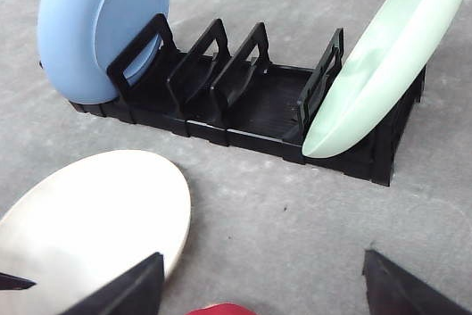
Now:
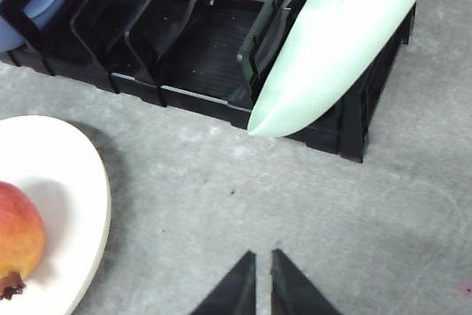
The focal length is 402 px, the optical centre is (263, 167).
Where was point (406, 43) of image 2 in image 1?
[418, 101]
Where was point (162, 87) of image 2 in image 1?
[229, 130]
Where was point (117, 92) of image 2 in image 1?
[188, 136]
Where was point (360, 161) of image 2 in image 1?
[388, 185]
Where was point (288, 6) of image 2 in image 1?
[327, 73]
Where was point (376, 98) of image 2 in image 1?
[398, 138]
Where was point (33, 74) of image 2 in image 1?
[117, 123]
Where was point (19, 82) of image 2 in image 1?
[104, 129]
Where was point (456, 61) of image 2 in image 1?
[458, 114]
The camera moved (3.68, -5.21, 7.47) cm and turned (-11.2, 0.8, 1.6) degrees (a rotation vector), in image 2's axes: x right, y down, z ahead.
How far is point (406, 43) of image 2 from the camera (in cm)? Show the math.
Match in image 1: (418, 101)
Lens distortion: small
Without the rotation = (418, 101) rotated by (11.2, -0.8, -1.6) degrees = (417, 13)
Shift in y = 13 - 43 = -30 px
Pixels from centre = 13 - 167 = -154 px
Depth = (focal length × move down - pixels from centre × move ahead) / shift = (402 × (-5.21) - (-154) × 7.47) / (-30) = (-2094.42 - (-1150.38)) / (-30) = -944.04 / (-30) = 31.5 cm
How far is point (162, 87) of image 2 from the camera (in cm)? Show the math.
Match in image 1: (229, 130)
Lens distortion: small
Without the rotation = (229, 130) rotated by (11.2, -0.8, -1.6) degrees = (220, 49)
Shift in x = 220 - 162 = 58 px
Pixels from centre = 220 - 263 = -43 px
Depth = (focal length × move right - pixels from centre × move ahead) / shift = (402 × 3.68 - (-43) × 7.47) / 58 = (1479.36 - (-321.21)) / 58 = 1800.57 / 58 = 31.0 cm
